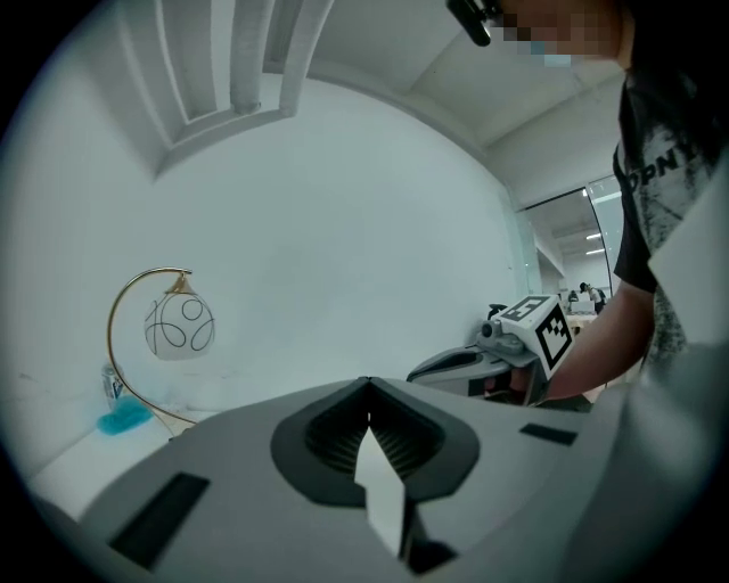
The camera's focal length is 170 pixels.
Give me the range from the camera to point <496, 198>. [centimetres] The depth is 129.4cm.
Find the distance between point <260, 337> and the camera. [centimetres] The depth is 48.0cm.
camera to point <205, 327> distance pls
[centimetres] Depth: 41.0cm.
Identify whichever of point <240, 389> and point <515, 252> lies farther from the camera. It's point <515, 252>.
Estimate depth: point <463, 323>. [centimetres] Maybe 86.5cm.
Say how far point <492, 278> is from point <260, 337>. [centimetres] approx 138.6cm
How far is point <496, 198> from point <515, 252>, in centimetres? Around 55.0cm.
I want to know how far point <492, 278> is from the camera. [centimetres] 105.8cm from the camera.
